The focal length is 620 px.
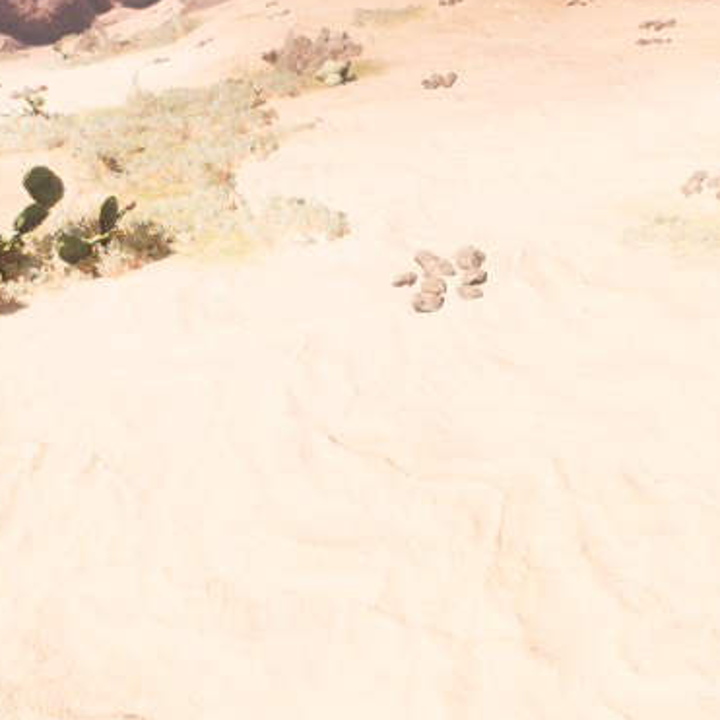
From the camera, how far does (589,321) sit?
281 cm

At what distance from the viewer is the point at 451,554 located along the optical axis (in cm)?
183

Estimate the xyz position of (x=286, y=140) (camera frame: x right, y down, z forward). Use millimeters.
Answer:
(-695, -2240, 6636)

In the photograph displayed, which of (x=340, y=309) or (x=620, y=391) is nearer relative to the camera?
(x=620, y=391)

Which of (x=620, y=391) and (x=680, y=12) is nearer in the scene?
(x=620, y=391)

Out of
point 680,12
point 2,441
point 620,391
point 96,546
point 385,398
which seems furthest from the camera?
point 680,12

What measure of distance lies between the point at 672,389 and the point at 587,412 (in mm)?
350

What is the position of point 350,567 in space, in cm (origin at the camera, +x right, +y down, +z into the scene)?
(-2, 63, 187)

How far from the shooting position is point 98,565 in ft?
6.80

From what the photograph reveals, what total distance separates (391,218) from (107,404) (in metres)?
2.29

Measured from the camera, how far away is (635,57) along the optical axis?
8163 millimetres

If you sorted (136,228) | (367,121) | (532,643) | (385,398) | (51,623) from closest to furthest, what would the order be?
(532,643) < (51,623) < (385,398) < (136,228) < (367,121)

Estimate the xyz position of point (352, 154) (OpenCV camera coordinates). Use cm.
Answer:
(-2, -190, 590)

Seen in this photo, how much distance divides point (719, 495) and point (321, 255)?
2.78m

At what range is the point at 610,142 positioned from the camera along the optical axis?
5.19 metres

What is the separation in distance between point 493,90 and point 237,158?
3.49 metres

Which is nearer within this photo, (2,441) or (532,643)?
(532,643)

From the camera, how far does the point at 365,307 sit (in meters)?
3.26

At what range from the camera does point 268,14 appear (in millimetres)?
14129

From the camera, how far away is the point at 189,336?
3322 mm

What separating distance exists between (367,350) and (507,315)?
2.37ft

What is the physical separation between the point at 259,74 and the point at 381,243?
23.6ft

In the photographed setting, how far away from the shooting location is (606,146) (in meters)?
5.12
